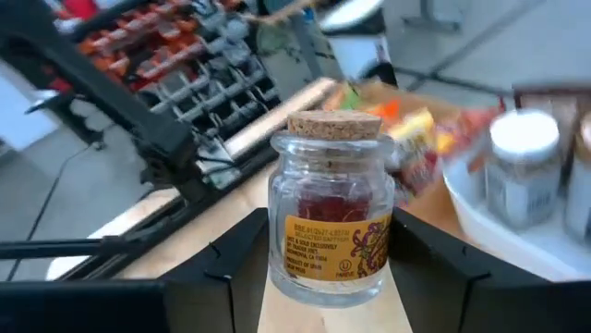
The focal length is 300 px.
Input: Is the gripper going to be short of the small jar at pixel <522, 184> even after moving 30 cm in the direction it points?
(A) Yes
(B) No
Output: (B)
Input: Left or right of the claw is the small jar at pixel <522, 184>?
(A) right
(B) left
Output: (A)
